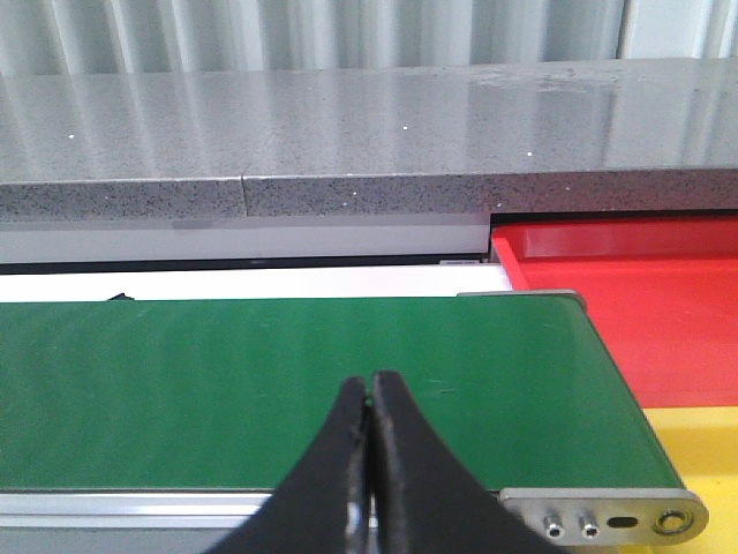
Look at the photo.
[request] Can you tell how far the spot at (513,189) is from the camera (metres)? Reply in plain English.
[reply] From where the picture was taken, the spot at (513,189) is about 0.497 metres away.
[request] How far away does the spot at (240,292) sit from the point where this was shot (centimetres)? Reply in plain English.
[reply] In camera coordinates, the spot at (240,292) has a depth of 51.3 centimetres.
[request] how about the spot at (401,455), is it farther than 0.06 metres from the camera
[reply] yes
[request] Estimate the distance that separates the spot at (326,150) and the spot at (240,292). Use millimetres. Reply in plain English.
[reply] The 3D distance between the spot at (326,150) and the spot at (240,292) comes to 165 millimetres.
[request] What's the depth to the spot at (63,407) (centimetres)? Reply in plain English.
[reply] Relative to the camera, the spot at (63,407) sits at a depth of 28.0 centimetres.
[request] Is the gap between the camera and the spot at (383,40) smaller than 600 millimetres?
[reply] no
